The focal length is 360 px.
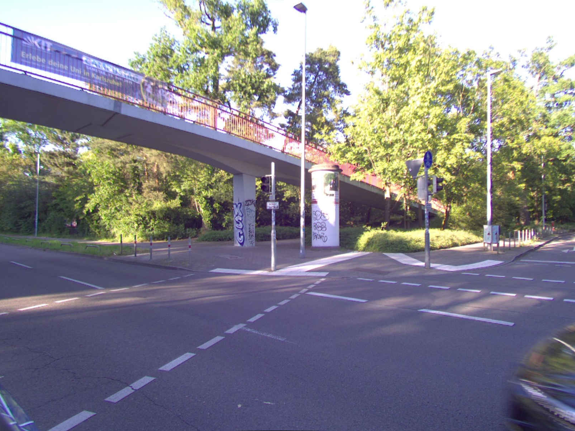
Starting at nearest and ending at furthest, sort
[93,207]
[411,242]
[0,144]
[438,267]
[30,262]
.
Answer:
[438,267]
[30,262]
[411,242]
[93,207]
[0,144]

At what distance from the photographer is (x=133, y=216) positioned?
25.8m

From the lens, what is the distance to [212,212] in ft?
93.3

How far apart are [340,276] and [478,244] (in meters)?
15.3

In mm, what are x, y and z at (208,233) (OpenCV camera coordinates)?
(-6104, 1378, 27755)

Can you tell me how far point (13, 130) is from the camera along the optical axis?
2405 inches

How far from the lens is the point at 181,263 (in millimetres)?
13578

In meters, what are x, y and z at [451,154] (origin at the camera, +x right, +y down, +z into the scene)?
(8.20, -2.98, 18.02)

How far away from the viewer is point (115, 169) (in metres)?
27.8

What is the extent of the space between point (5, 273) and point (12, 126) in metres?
65.5

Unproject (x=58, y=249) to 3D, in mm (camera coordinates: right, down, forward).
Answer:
(-13365, 1896, 20677)

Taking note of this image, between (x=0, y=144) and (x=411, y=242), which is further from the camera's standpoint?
(x=0, y=144)

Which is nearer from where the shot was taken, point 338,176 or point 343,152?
point 338,176

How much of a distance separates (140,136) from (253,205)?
23.4 ft

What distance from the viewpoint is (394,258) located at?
15161 millimetres

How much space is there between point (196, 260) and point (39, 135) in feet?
215

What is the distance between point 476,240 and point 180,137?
19.2 m

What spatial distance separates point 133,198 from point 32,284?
772 inches

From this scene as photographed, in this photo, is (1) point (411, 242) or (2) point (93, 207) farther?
(2) point (93, 207)

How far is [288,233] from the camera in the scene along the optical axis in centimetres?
2586

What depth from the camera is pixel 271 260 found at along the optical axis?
1432 cm

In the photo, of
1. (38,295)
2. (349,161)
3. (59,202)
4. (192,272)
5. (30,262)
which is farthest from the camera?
(59,202)

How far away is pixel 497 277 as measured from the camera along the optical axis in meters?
10.7
